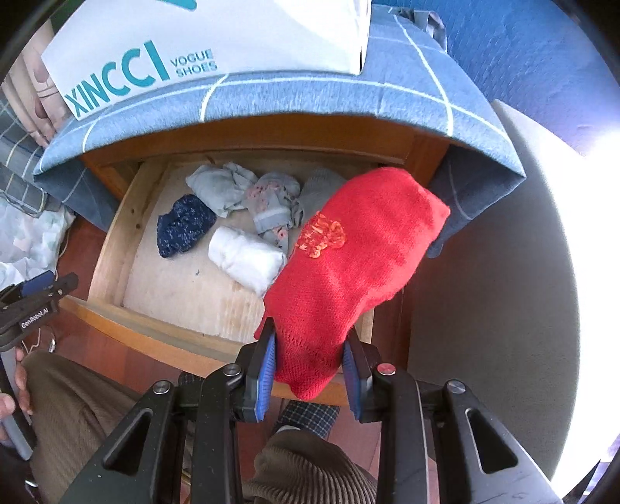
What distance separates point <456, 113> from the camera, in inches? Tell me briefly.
Point <456, 113> has a depth from the camera of 3 in.

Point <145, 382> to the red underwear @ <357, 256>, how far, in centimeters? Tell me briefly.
The direct distance between point <145, 382> and the red underwear @ <357, 256> works out to 67 cm.

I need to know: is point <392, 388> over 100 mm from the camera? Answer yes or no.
no

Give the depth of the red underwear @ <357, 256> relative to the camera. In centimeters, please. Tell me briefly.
From where the picture was taken, the red underwear @ <357, 256> is about 11 cm away.

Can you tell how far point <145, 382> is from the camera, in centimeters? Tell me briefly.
Measured from the camera, point <145, 382> is 47 cm away.

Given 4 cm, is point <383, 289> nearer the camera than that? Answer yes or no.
no

